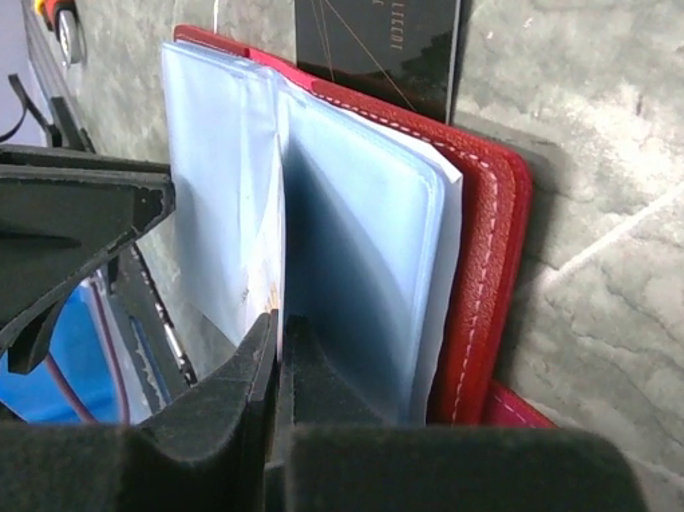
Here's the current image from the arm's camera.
camera distance: the point at [446, 50] less than the point at [86, 118]? (yes/no)
yes
What's the range from the camera to the point at [392, 79], in meters?
Depth: 0.110 meters.
Kindly provide the distance between the point at [4, 277] and the point at [86, 118]. Give it in meters.
Looks like 0.271 meters.
Farther one, the point at [194, 158] or the point at [667, 314]?
The point at [194, 158] sits farther back.
How much distance separates the camera from the point at [542, 277], in meters?
I'd estimate 0.091 meters.
Please report the distance between the lens and the point at [4, 277]. Give it in meters.
About 0.193 meters.
